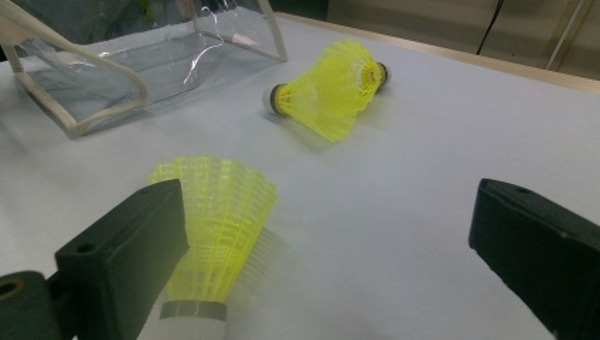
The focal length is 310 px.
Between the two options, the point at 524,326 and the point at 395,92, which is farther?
the point at 395,92

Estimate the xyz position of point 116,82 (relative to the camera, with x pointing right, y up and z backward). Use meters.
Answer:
(-0.198, 0.094, -0.330)

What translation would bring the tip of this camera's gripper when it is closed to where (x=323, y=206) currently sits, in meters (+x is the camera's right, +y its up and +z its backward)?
(0.006, -0.017, -0.083)

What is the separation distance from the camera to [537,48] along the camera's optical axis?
1.212 meters

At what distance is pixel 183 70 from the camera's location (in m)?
0.371

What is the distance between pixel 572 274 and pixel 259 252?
0.134 m

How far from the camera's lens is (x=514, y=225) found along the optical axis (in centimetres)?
7.5

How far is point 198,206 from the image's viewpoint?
5.25 inches

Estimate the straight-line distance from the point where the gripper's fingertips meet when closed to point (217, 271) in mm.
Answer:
58

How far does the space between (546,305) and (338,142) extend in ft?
0.619

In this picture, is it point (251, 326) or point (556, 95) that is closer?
point (251, 326)

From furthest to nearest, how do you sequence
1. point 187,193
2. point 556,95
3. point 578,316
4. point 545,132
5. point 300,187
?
point 556,95
point 545,132
point 300,187
point 187,193
point 578,316

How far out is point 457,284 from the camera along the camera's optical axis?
0.152 metres

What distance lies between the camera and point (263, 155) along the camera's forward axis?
0.238 m

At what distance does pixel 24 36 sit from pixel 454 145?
0.310 m

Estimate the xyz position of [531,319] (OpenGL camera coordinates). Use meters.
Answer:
(0.104, -0.068, -0.138)

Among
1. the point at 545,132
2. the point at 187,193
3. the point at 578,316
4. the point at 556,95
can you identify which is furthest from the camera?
the point at 556,95

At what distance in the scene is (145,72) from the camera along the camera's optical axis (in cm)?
36.9

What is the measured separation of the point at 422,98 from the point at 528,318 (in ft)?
0.702

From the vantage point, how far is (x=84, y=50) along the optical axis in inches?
8.55

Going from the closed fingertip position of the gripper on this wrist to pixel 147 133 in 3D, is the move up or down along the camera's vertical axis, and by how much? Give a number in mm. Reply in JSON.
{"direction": "up", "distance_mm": 37}

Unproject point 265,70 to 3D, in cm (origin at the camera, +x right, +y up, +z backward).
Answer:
(-4.1, 11.8, -36.6)

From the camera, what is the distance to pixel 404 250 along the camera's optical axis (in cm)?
16.8

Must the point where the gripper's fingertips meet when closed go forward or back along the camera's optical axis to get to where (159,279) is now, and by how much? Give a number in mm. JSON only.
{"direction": "back", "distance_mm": 43}

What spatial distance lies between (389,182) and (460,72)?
0.216 m

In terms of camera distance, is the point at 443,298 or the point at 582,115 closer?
the point at 443,298
